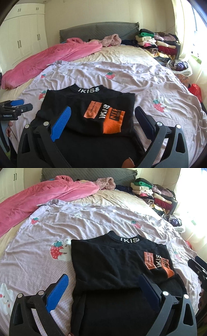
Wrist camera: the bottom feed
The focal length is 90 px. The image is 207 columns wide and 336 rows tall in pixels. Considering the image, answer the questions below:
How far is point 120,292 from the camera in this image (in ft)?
0.63

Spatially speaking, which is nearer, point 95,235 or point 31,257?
point 31,257

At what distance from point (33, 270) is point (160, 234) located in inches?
24.08

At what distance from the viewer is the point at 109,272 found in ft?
0.69

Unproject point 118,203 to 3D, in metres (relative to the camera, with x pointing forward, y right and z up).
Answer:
(0.706, 0.136, 0.453)

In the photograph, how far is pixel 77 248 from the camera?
240 mm

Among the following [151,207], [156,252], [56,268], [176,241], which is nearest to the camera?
[56,268]

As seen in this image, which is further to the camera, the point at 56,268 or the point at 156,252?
the point at 156,252

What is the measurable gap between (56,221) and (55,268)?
0.26 meters

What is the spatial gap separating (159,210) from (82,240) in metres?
1.78

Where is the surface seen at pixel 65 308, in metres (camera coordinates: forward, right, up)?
(0.145, -0.083, -0.122)

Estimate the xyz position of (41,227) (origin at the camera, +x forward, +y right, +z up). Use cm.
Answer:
(31.1, -28.6, 11.1)

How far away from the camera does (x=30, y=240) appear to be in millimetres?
255

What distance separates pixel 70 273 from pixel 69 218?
10.70 inches

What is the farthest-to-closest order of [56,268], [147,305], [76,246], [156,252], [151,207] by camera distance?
[151,207]
[156,252]
[76,246]
[56,268]
[147,305]

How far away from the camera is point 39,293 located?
0.06m

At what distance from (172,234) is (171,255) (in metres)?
0.25

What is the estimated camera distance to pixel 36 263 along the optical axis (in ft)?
0.68

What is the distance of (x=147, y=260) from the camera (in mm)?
268

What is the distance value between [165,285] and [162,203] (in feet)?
5.82

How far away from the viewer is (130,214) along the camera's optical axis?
1.685 feet

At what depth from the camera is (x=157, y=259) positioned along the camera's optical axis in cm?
27.0

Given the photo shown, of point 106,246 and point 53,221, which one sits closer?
point 106,246
